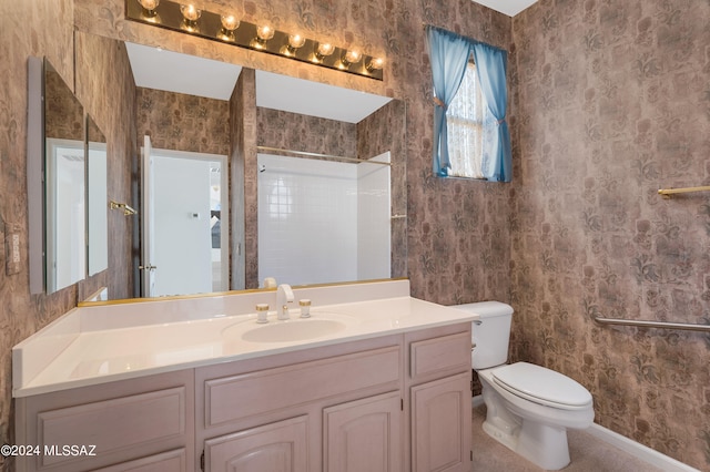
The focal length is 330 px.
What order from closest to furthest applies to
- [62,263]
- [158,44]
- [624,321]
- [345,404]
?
[62,263] → [345,404] → [158,44] → [624,321]

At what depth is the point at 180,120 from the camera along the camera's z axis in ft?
5.02

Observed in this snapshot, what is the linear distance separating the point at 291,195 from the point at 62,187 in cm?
91

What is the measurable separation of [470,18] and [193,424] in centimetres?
278

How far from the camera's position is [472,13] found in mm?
2318

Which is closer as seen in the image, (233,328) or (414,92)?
(233,328)

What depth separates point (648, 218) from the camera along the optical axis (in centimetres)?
178

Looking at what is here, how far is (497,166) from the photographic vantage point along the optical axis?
235 cm

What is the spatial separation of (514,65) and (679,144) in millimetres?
1213

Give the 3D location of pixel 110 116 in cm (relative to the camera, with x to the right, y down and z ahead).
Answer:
(-101, -49, 138)

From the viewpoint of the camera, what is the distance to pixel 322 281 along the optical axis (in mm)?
1803

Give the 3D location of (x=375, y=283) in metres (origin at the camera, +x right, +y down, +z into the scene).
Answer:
(0.12, 0.28, 1.96)

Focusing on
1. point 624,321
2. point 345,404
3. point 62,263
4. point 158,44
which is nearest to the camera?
point 62,263

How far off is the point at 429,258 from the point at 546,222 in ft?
2.77

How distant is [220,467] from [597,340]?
2.11 metres

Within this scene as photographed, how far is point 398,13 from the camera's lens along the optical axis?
2080 millimetres

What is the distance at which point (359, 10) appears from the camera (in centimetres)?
196

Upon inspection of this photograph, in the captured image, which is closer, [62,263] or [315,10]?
[62,263]

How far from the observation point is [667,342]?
67.9 inches

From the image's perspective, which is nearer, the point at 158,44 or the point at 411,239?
the point at 158,44

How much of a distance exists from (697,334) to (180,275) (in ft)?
8.07

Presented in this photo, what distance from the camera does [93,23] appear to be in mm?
1388

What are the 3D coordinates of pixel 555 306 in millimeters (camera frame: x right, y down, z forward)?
(1328, 467, 2217)
